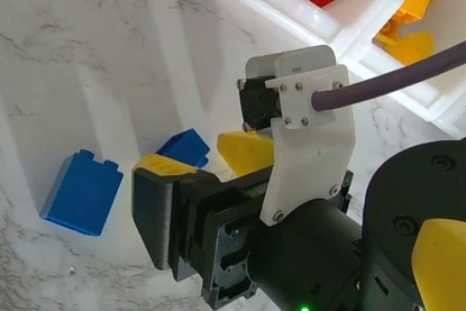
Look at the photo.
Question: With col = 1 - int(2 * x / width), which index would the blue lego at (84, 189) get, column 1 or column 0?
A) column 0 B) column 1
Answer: B

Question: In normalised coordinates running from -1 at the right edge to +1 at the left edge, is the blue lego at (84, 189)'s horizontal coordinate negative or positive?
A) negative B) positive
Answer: B

